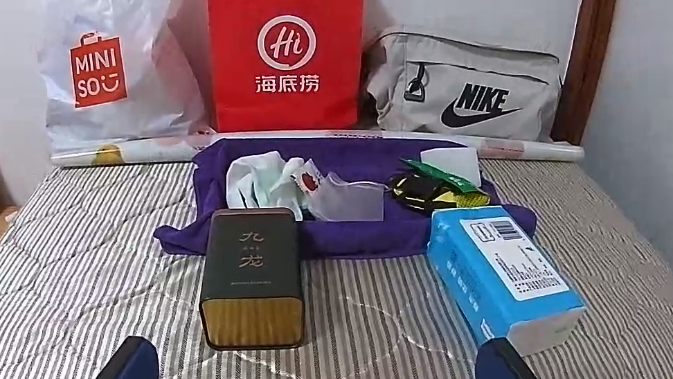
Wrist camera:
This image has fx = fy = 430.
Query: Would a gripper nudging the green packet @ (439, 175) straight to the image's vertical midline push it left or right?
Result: Left
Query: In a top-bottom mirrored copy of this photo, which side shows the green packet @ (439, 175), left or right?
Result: Right
